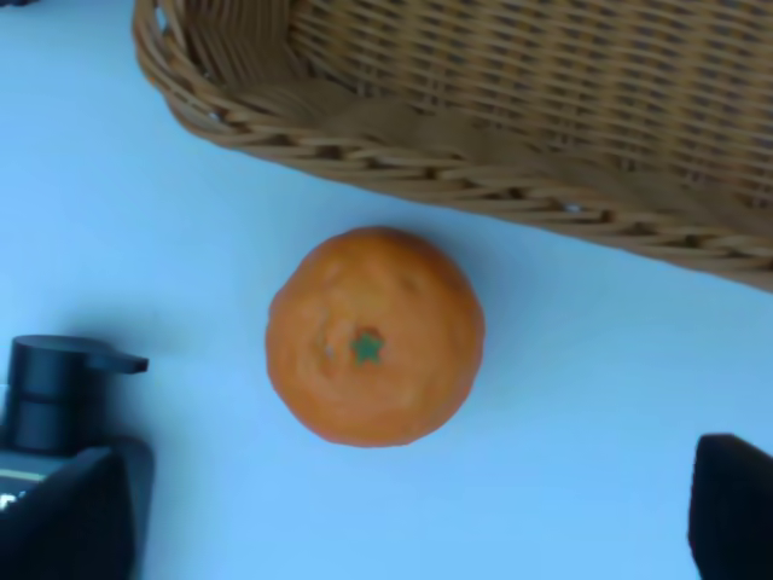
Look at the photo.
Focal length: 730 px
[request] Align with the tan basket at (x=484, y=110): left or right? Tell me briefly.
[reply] Looks like right.
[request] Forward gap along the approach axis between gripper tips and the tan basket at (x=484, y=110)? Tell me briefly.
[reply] 17.0 centimeters more.
